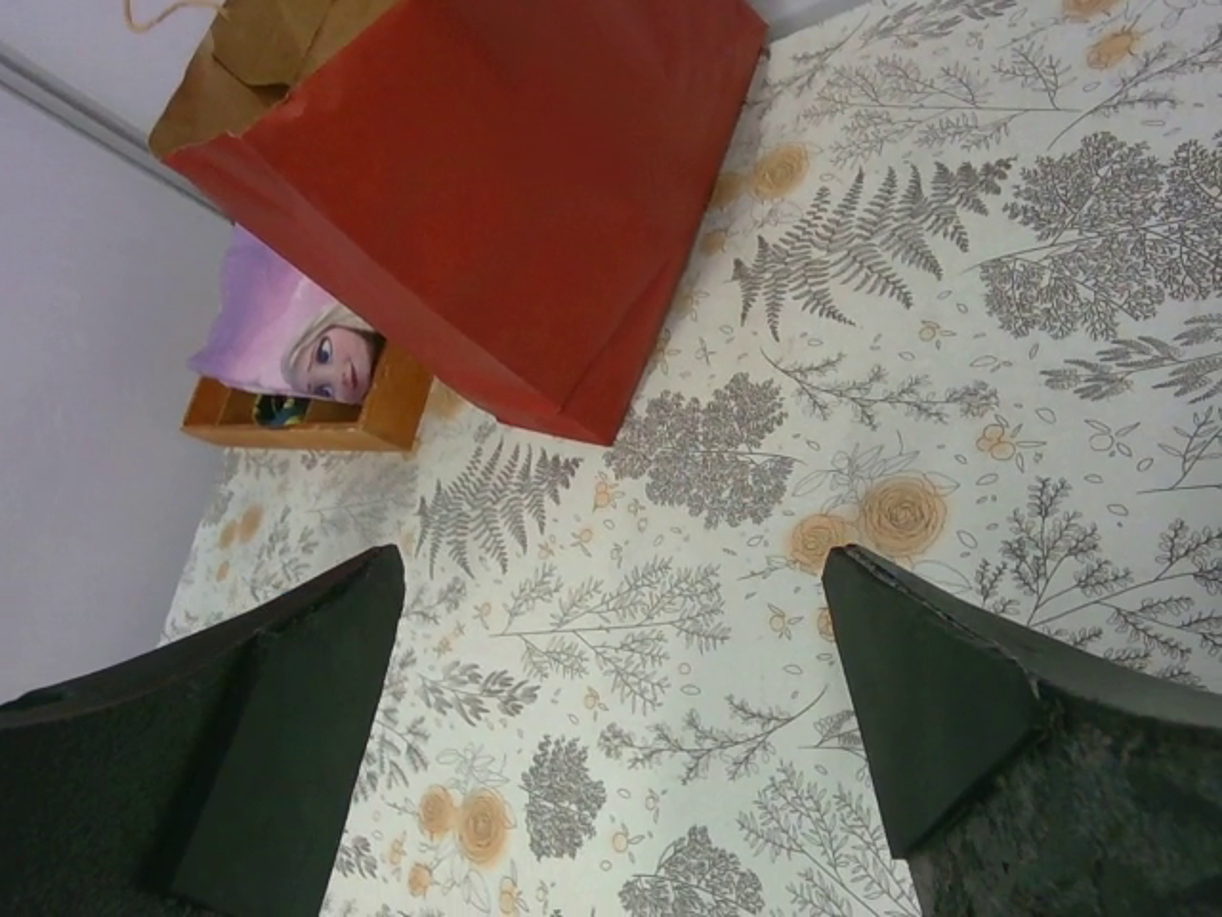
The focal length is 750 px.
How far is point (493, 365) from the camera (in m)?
0.39
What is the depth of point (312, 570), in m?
0.62
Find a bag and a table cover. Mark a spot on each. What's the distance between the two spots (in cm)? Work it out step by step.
Bag: pixel (485, 172), depth ≈ 34.0 cm
Table cover: pixel (940, 354), depth ≈ 35.7 cm
Offset in the image plane ≈ 22.9 cm
Depth offset = 35.7 - 34.0 = 1.7 cm
Straight-line distance = √(offset in the image plane² + depth offset²) = √(22.9² + 1.7²) = 23.0 cm
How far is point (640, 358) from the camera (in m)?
0.45
